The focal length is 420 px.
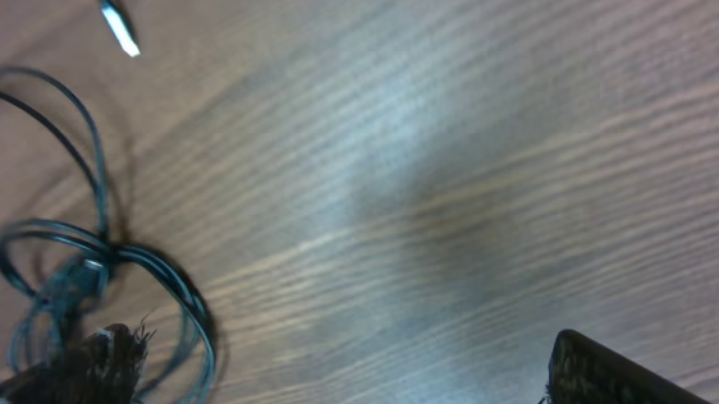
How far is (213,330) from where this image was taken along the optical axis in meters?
0.298

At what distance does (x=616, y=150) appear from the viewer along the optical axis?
0.815 feet

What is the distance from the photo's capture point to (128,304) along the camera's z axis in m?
0.305

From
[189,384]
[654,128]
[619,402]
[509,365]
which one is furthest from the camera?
[189,384]

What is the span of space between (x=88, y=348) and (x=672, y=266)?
296 millimetres

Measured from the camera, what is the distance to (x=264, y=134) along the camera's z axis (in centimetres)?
27.7

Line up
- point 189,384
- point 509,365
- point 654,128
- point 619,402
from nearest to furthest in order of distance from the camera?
point 619,402
point 654,128
point 509,365
point 189,384

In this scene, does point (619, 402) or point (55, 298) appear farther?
point (55, 298)

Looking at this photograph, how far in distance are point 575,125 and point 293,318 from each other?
220 millimetres

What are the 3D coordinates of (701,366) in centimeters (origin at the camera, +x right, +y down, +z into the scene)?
(20.7, 10.0, 25.5)

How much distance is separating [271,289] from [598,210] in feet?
0.708

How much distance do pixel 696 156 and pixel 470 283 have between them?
150mm

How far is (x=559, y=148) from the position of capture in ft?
0.829

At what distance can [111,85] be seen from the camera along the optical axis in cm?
28.9

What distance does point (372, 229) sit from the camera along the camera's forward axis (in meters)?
0.274

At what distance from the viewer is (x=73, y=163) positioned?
0.299 metres

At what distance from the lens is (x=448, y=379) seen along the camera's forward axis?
0.277m

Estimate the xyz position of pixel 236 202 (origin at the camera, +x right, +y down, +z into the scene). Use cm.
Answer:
(-8.5, 0.0, 28.5)

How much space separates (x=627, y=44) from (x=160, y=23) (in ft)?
0.973

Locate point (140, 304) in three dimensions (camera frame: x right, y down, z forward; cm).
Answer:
(-16.3, 7.6, 30.4)

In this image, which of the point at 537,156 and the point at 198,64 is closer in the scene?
the point at 537,156

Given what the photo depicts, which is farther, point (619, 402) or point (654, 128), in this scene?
point (654, 128)

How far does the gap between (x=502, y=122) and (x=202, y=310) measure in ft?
0.790
